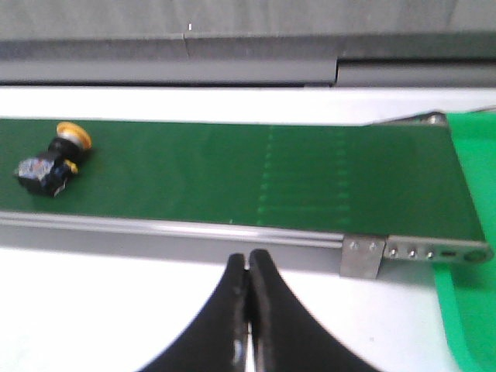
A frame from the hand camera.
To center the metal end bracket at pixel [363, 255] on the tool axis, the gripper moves 10 centimetres to the right and 10 centimetres down.
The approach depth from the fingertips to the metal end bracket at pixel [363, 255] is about 18 centimetres.
